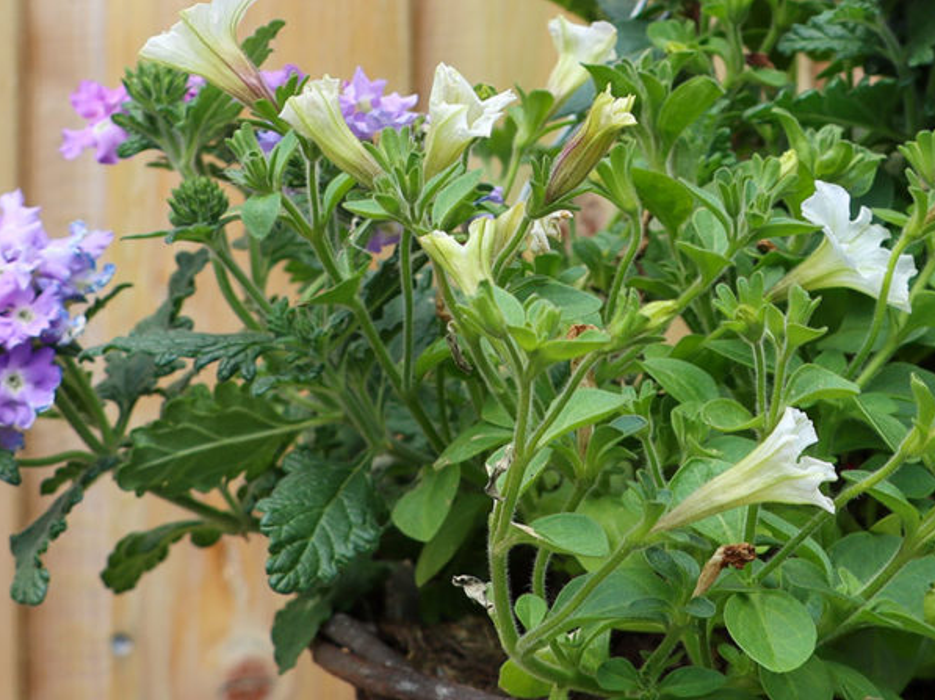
The z-distance from the camera to the white petunia flower at (761, 476) is 0.414 m.
